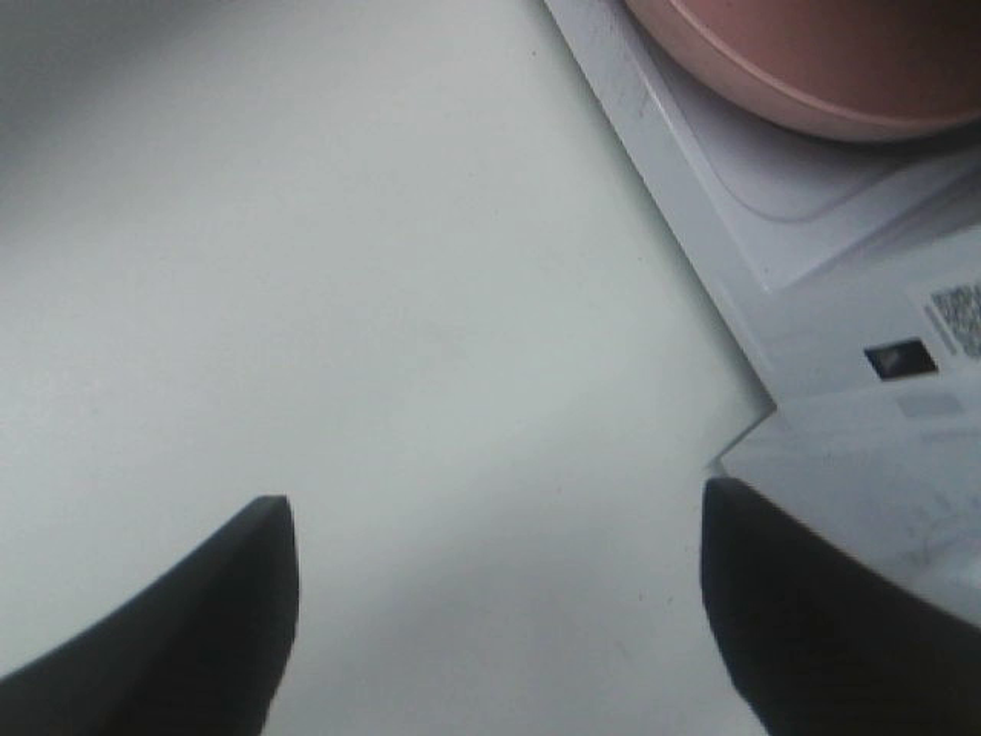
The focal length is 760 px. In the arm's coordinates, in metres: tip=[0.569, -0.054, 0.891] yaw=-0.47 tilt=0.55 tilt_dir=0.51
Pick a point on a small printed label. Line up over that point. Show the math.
Small printed label: at (957, 315)
Spot straight below the gripper: (337, 467)
Error right in the picture ≈ 0.115 m
Error up in the picture ≈ 0.041 m
Picture right, in the arm's axes = (cos(yaw), sin(yaw)) = (cos(-0.47), sin(-0.47)) = (0.892, -0.453)
Picture up, in the arm's axes = (-sin(yaw), cos(yaw)) = (0.453, 0.892)
Move = error right · picture right + error up · picture up = 0.115 · (0.892, -0.453) + 0.041 · (0.453, 0.892) = (0.121, -0.016) m
New position = tip + move = (0.569, -0.054) + (0.121, -0.016) = (0.690, -0.070) m
Distance to move = √(0.121² + (-0.016)²) = 0.122 m
Lined up to begin with (within 0.02 m)? 0.122 ≥ 0.02, so no
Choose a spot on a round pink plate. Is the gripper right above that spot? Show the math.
Round pink plate: at (797, 63)
Spot straight below the gripper: (337, 467)
Error right in the picture ≈ 0.148 m
Error up in the picture ≈ 0.140 m
Picture right, in the arm's axes = (cos(yaw), sin(yaw)) = (cos(-0.47), sin(-0.47)) = (0.892, -0.453)
Picture up, in the arm's axes = (-sin(yaw), cos(yaw)) = (0.453, 0.892)
Move = error right · picture right + error up · picture up = 0.148 · (0.892, -0.453) + 0.140 · (0.453, 0.892) = (0.195, 0.058) m
New position = tip + move = (0.569, -0.054) + (0.195, 0.058) = (0.764, 0.004) m
Distance to move = √(0.195² + 0.058²) = 0.203 m
Lined up (within 0.02 m)? 0.203 ≥ 0.02, so no
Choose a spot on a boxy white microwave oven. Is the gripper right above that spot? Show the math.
Boxy white microwave oven: at (721, 198)
Spot straight below the gripper: (337, 467)
Error right in the picture ≈ 0.122 m
Error up in the picture ≈ 0.092 m
Picture right, in the arm's axes = (cos(yaw), sin(yaw)) = (cos(-0.47), sin(-0.47)) = (0.892, -0.453)
Picture up, in the arm's axes = (-sin(yaw), cos(yaw)) = (0.453, 0.892)
Move = error right · picture right + error up · picture up = 0.122 · (0.892, -0.453) + 0.092 · (0.453, 0.892) = (0.150, 0.027) m
New position = tip + move = (0.569, -0.054) + (0.150, 0.027) = (0.719, -0.027) m
Distance to move = √(0.150² + 0.027²) = 0.152 m
Lined up (within 0.02 m)? 0.152 ≥ 0.02, so no
